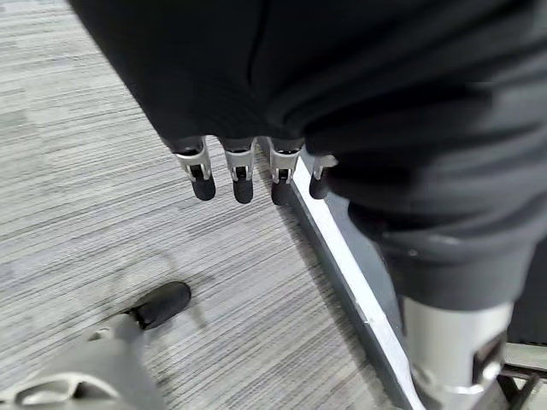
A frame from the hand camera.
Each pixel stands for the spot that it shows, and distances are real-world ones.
I'd like to know the distance between the point at (104, 110) and the point at (218, 184).
Answer:
about 281 mm
Compare the point at (136, 87) with the point at (265, 336): which one is closer to the camera?
Answer:
the point at (136, 87)
How far is the point at (136, 87) from the point at (192, 240)?
Answer:
about 541 mm
Tell me the distance from the viewpoint to the point at (192, 240).
Answer:
about 588 mm
Looking at this photo, what's the depth of the point at (245, 147)?
Answer:
about 140 mm
